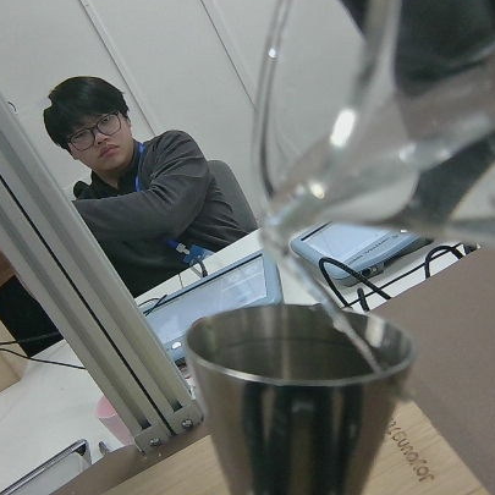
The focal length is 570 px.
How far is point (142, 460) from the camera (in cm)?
51.0
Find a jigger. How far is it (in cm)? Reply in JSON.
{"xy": [297, 408], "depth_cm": 13.7}
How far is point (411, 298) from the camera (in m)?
0.55
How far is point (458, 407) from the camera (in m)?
0.40
